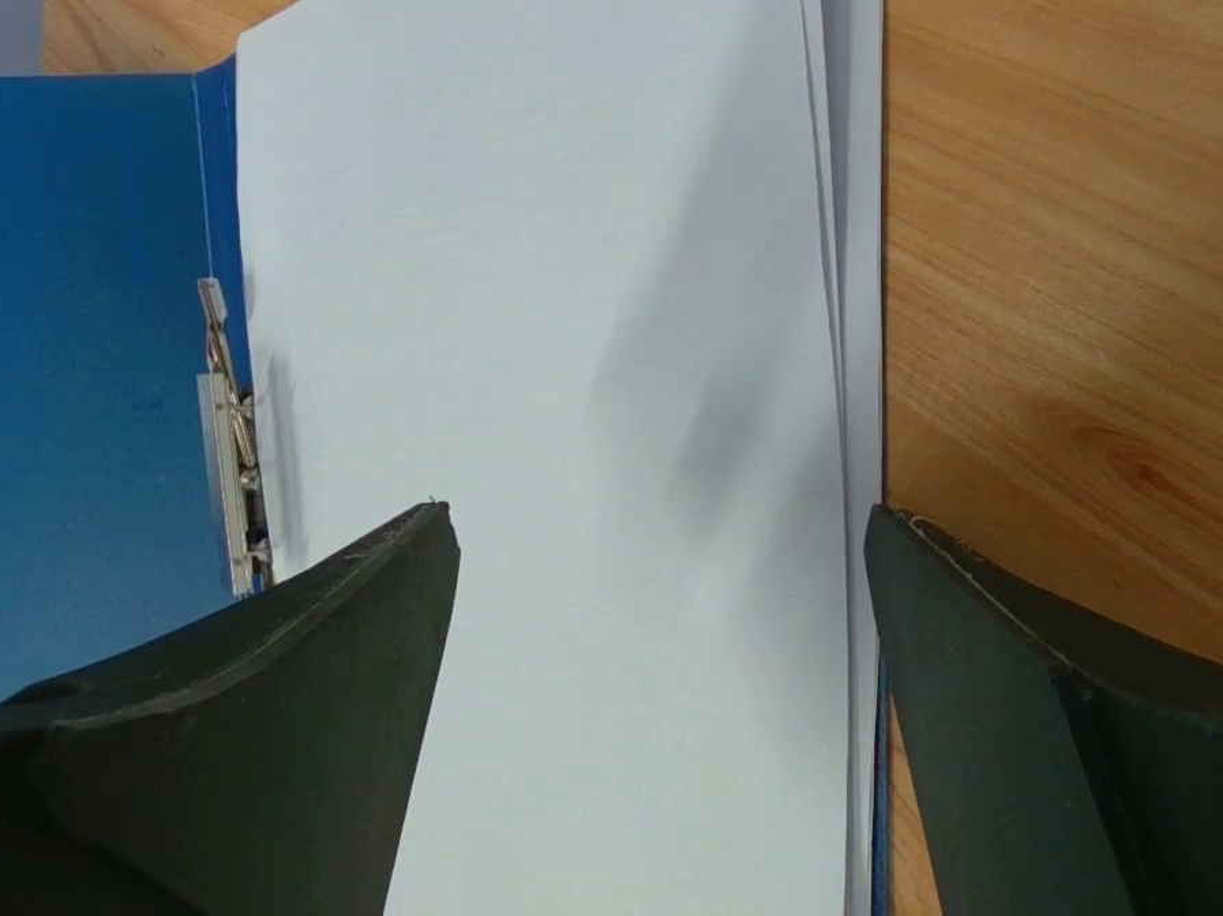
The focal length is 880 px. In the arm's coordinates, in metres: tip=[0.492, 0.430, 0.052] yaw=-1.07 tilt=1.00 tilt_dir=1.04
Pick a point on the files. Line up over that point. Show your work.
Files: pixel (626, 243)
Going straight down, the gripper lands at: (748, 503)
Offset right in the image ~ -0.028 m
Offset up in the image ~ 0.052 m
Image right, in the arm's axes = (cos(yaw), sin(yaw)) = (cos(-1.07), sin(-1.07)) = (0.480, -0.877)
Image up, in the arm's axes = (-sin(yaw), cos(yaw)) = (0.877, 0.480)
Move = offset right * image right + offset up * image up = -0.028 * (0.480, -0.877) + 0.052 * (0.877, 0.480) = (0.032, 0.050) m
Goal = tip + move = (0.492, 0.430) + (0.032, 0.050) = (0.524, 0.480) m
Length of the move = sqrt(0.032**2 + 0.050**2) = 0.059 m
Lined up already (within 0.02 m)? 0.059 >= 0.02, so no
